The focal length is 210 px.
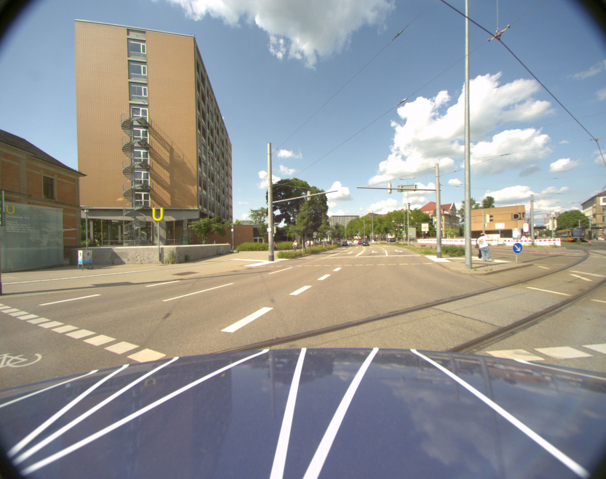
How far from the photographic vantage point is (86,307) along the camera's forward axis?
639 centimetres

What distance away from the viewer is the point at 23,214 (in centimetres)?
1336

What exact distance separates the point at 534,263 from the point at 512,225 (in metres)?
40.7

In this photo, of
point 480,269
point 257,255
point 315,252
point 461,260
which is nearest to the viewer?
point 480,269

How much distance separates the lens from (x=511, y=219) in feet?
141

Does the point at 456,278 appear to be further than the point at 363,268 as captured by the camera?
No

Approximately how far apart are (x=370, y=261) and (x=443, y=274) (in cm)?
710

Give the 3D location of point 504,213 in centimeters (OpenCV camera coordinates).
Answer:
(4107, -584, 4370)

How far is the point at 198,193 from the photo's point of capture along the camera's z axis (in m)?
37.9

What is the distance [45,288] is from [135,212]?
3049 centimetres

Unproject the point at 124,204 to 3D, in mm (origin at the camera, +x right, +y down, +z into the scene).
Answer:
(-30072, -6349, 35697)

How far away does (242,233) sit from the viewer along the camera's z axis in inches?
1717

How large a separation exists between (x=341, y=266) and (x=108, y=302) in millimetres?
11718

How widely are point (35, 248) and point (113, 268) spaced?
179 inches

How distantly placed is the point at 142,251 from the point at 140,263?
938mm

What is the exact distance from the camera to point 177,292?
805 cm

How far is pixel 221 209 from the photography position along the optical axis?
5824 centimetres

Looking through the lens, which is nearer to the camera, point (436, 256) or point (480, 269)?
point (480, 269)

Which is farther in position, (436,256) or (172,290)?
(436,256)

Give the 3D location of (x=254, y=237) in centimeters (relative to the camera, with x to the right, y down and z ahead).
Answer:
(-1042, -90, 4448)

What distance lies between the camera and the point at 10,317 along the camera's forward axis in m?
5.57

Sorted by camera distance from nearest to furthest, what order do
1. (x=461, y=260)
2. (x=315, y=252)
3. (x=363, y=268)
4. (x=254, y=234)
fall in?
1. (x=363, y=268)
2. (x=461, y=260)
3. (x=315, y=252)
4. (x=254, y=234)

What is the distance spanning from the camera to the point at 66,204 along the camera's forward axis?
1011 inches
